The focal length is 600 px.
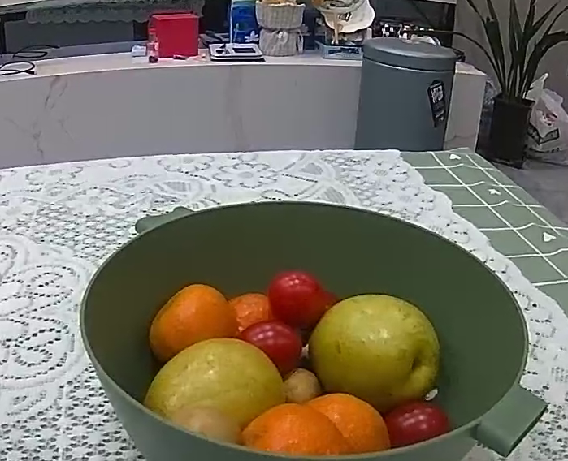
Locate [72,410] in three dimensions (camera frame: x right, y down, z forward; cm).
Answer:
(-11.4, 9.5, 30.5)

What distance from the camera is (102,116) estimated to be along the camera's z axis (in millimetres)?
1621

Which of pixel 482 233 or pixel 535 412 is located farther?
pixel 482 233

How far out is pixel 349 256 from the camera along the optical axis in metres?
0.353

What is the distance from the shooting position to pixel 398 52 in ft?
4.898

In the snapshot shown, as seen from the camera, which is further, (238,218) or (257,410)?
(238,218)

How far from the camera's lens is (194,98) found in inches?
65.36

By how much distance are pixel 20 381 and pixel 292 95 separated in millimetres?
1477

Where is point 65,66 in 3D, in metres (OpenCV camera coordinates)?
(-0.620, -0.492, 1.645)

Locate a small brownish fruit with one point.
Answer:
(301, 385)

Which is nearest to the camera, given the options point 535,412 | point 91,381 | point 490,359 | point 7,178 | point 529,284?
point 535,412

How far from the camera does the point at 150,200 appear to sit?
1.813 feet

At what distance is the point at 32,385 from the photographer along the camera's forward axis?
0.321 meters

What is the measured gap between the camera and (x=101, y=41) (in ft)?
5.994

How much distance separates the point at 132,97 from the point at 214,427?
1.502 m

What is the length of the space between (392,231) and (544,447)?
147 millimetres

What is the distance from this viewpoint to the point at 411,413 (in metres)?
0.272

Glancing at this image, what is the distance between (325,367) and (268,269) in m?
0.082
